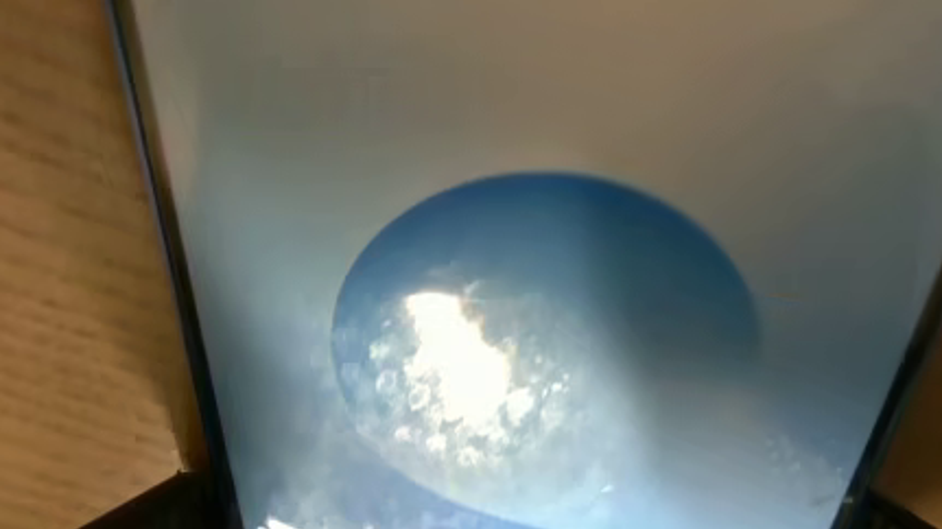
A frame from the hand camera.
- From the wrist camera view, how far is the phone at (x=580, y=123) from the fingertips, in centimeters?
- 5.6 centimeters
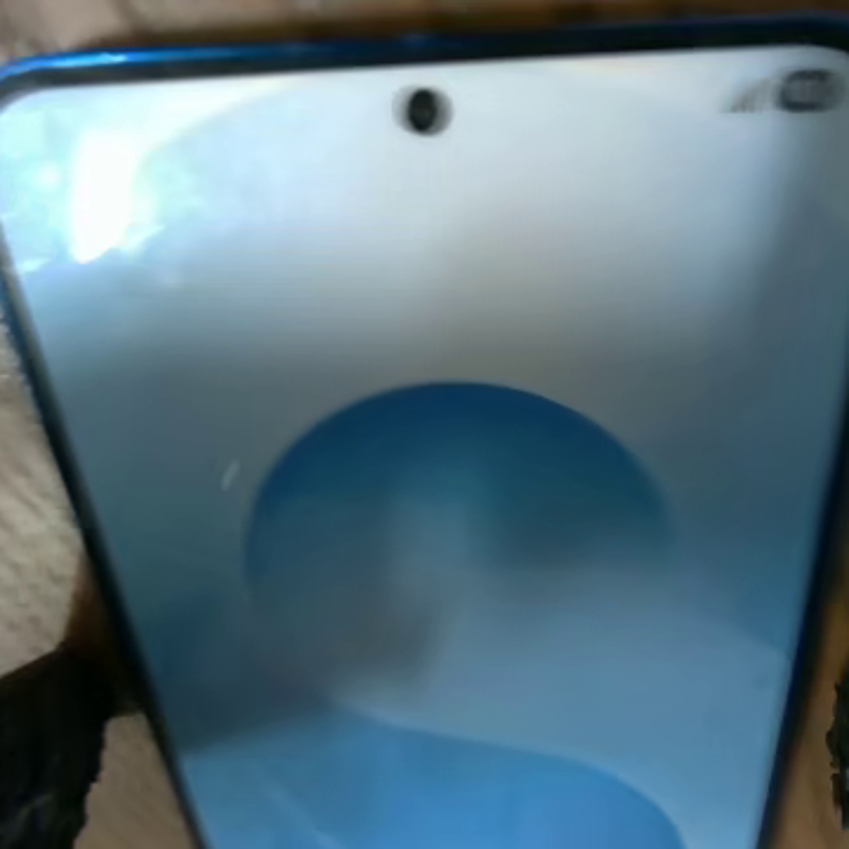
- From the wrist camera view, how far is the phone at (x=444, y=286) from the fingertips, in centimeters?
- 5.4 centimeters
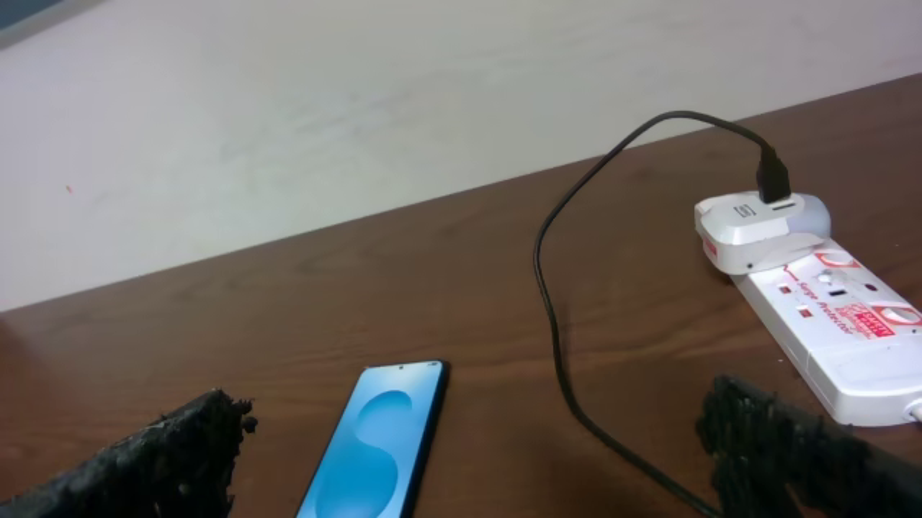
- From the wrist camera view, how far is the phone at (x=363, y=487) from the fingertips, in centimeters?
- 22.6 centimeters
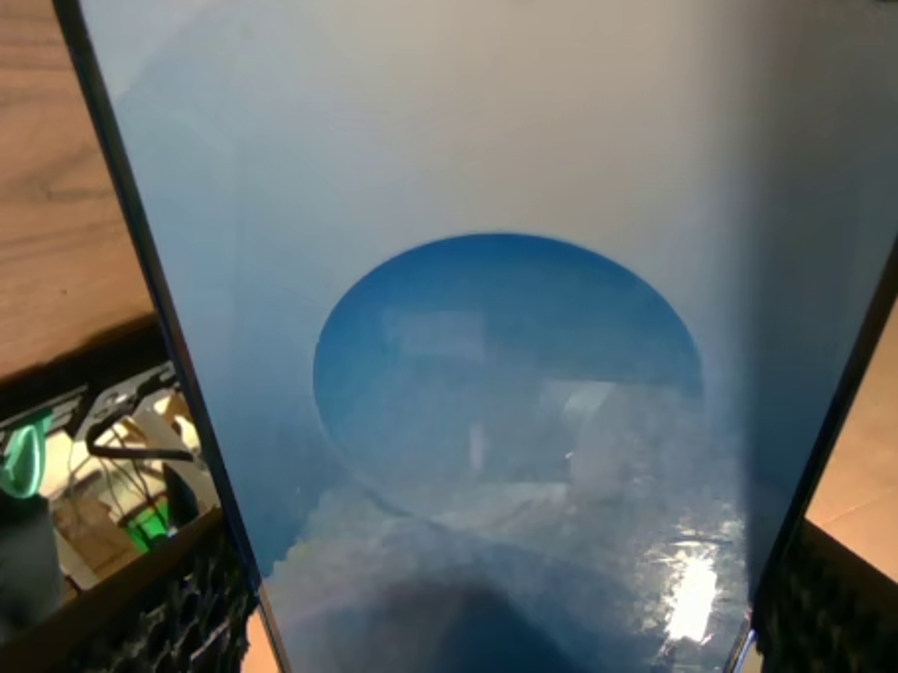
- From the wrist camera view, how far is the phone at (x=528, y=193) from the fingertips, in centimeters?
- 5.6 centimeters
